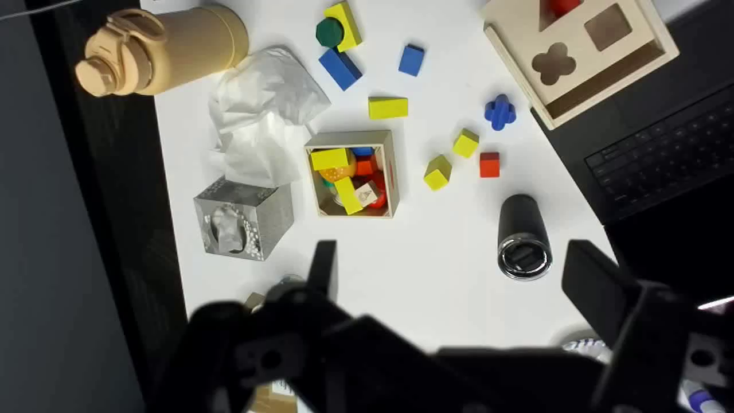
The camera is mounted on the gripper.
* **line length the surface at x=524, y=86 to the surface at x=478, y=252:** 31 cm
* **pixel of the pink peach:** Not in view
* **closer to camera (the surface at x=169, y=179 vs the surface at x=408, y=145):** The surface at x=408, y=145
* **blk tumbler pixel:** x=523, y=221
